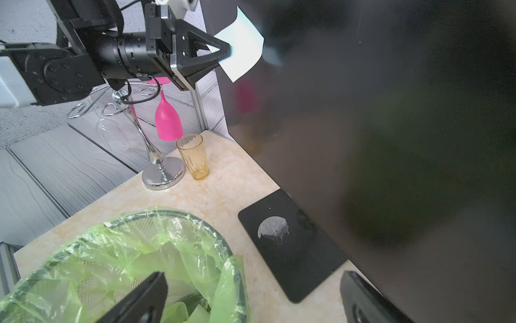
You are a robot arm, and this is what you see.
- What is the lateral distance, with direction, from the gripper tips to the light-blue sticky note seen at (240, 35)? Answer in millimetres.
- Left by 22 millimetres.
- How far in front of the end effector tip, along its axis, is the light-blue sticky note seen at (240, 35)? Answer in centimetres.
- 23.9 centimetres.
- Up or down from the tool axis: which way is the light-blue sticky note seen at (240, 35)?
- Up.
